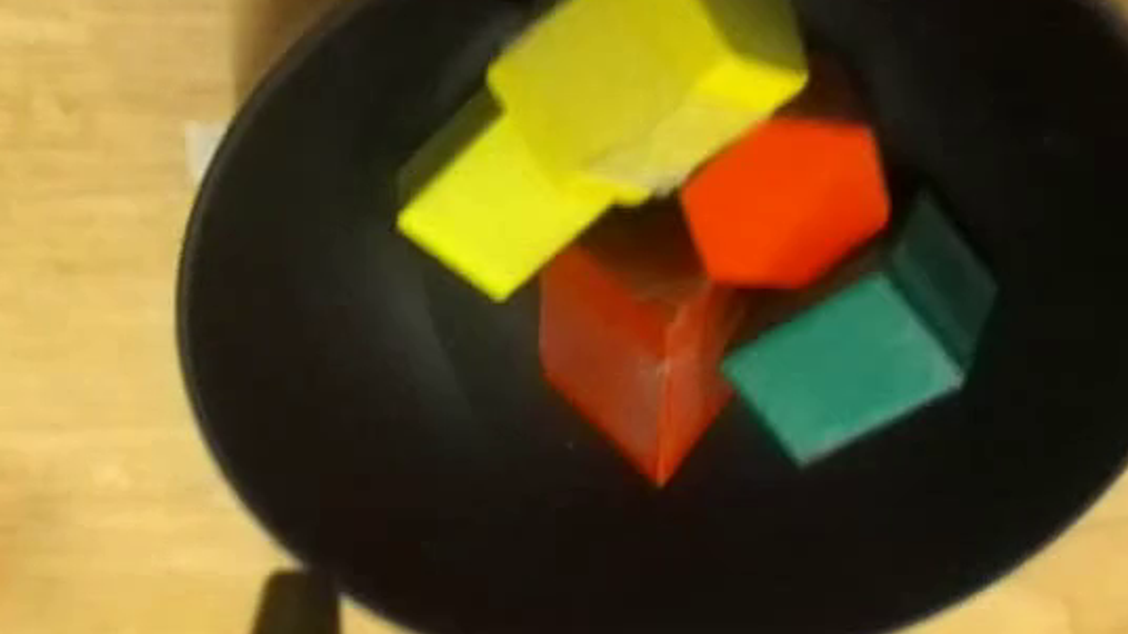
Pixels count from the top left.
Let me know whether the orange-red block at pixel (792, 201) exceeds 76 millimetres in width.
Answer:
No
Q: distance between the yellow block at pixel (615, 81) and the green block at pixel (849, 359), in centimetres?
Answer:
Roughly 7.1 centimetres
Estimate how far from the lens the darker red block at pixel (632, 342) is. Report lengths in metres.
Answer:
Roughly 0.297 metres
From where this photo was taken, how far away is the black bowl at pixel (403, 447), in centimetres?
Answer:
Roughly 32.0 centimetres
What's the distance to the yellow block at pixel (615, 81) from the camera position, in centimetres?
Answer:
Roughly 25.4 centimetres
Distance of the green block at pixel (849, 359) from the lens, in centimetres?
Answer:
Roughly 28.8 centimetres
